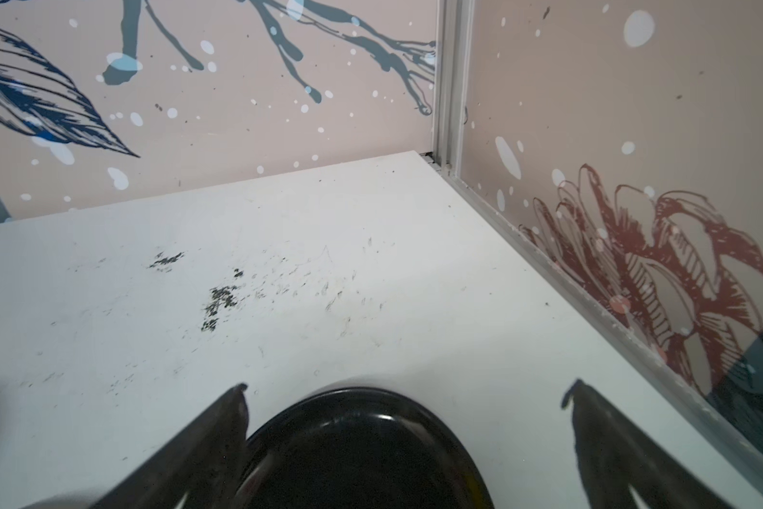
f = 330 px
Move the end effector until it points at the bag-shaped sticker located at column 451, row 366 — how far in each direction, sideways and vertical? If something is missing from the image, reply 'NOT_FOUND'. NOT_FOUND
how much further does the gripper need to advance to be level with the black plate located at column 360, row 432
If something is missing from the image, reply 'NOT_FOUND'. 5.5 cm.
